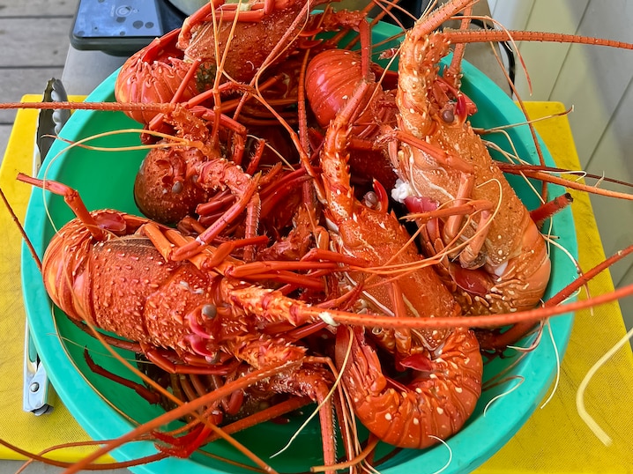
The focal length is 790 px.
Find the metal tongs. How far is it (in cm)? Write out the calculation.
Location: (32, 356)
Opposite edges: (32, 411), (53, 78)
Size in the image = √((53 - 32)² + (411 - 78)²) = 334 px
Actual size ≈ 28.0 cm
Depth = focal length × actual size / size in the image = 790 × 28.0 / 334 = 66.2 cm
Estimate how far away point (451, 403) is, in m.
0.541
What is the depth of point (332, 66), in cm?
67.5
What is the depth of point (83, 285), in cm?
59.7
